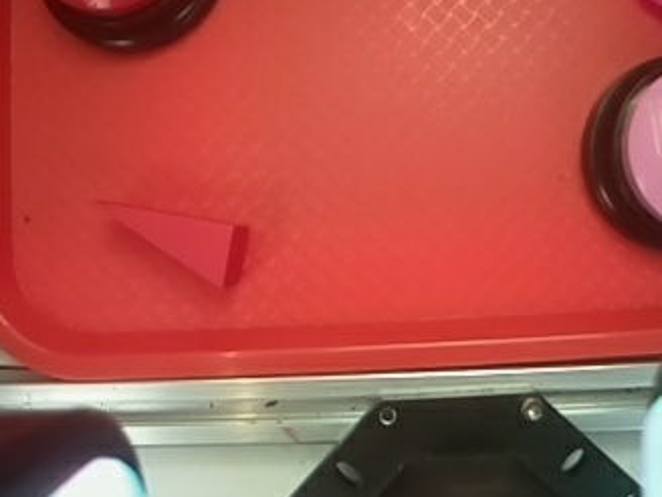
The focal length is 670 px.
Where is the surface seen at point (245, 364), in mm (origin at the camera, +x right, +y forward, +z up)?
(-36, 288, -49)

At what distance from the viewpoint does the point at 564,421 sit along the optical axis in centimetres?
26.7

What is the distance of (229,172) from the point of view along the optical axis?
0.988 ft

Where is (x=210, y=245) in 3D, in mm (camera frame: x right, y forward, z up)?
(-48, 274, 1)

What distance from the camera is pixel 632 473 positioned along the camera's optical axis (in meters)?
0.272

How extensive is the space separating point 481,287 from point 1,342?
0.209 meters

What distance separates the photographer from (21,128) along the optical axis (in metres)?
0.311

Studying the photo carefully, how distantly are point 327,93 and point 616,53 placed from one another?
0.132m

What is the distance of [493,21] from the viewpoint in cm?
28.9

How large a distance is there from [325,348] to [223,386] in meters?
0.048

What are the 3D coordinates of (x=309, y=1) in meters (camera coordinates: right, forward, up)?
(-0.010, 0.298, 0.112)

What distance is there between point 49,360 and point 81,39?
14.4 centimetres

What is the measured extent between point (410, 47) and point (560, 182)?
9.0 cm

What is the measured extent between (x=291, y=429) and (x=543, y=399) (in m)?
0.107

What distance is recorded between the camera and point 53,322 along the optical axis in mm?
308

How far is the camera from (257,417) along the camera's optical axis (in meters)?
0.293

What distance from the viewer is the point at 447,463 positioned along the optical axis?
0.852 feet

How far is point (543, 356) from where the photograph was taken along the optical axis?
276 millimetres
